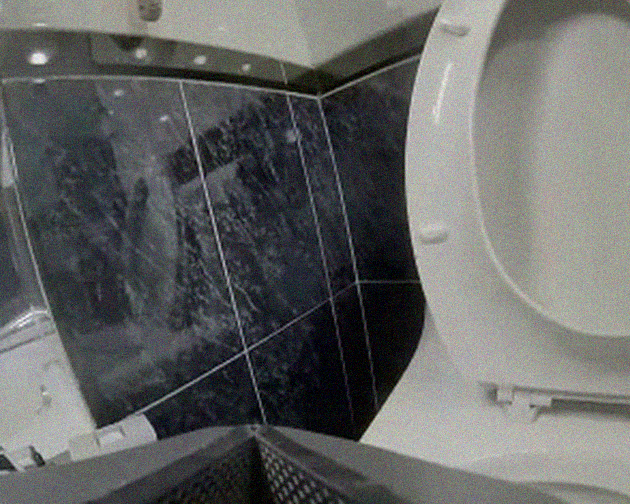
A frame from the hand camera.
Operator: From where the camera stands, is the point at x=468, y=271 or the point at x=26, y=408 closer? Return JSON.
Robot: {"value": "point at x=468, y=271"}
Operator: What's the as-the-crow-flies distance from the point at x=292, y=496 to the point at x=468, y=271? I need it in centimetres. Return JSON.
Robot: {"value_cm": 26.2}
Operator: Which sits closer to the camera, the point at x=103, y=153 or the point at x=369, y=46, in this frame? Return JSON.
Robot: {"value": "point at x=103, y=153"}
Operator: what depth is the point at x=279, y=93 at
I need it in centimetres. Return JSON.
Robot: {"value_cm": 56.2}
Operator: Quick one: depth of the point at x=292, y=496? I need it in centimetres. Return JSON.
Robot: {"value_cm": 7.9}
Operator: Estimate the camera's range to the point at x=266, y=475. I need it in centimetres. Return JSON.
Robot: {"value_cm": 9.1}
